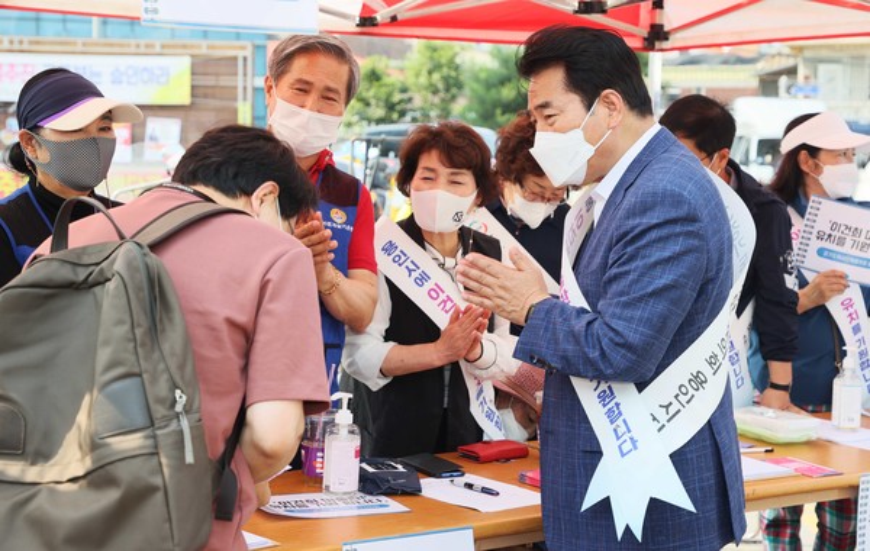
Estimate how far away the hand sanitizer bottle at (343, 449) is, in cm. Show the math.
Opposite edges: (344, 392), (340, 494)
Physical size across the line of sight ≈ 24.5 cm
Size in pixels = sqrt((344 - 340)^2 + (494 - 392)^2) = 102 px
Focal length ≈ 1140 px
Distance from the camera = focal length * physical size / size in pixels = 1140 * 24.5 / 102 = 273.8 cm
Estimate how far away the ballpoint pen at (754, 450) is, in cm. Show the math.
Opposite edges: (739, 450), (773, 449)
Physical size across the line of sight ≈ 10.0 cm
Size in pixels = sqrt((773 - 739)^2 + (450 - 449)^2) = 34 px
Distance from the camera = focal length * physical size / size in pixels = 1140 * 10.0 / 34 = 335.3 cm
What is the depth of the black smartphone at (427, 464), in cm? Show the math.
Opposite edges: (398, 459), (464, 472)
Physical size across the line of sight ≈ 17.9 cm
Size in pixels = sqrt((464 - 398)^2 + (472 - 459)^2) = 67 px
Distance from the camera = focal length * physical size / size in pixels = 1140 * 17.9 / 67 = 304.6 cm
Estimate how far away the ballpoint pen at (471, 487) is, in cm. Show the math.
Opposite edges: (449, 480), (499, 494)
Physical size across the line of sight ≈ 12.7 cm
Size in pixels = sqrt((499 - 449)^2 + (494 - 480)^2) = 52 px
Distance from the camera = focal length * physical size / size in pixels = 1140 * 12.7 / 52 = 278.4 cm
